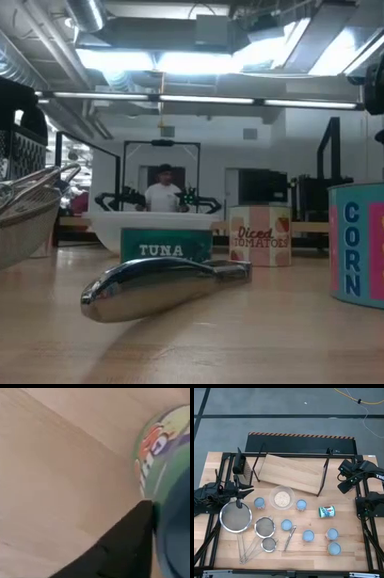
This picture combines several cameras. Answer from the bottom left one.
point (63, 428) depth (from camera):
17 centimetres.
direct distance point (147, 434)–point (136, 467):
2 centimetres.
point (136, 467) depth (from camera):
16 centimetres.
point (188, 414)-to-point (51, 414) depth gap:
3 centimetres.
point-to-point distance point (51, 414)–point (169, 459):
8 centimetres.
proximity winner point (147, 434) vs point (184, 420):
Point (184, 420).
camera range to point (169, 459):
10 centimetres.
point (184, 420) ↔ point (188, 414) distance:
1 centimetre.
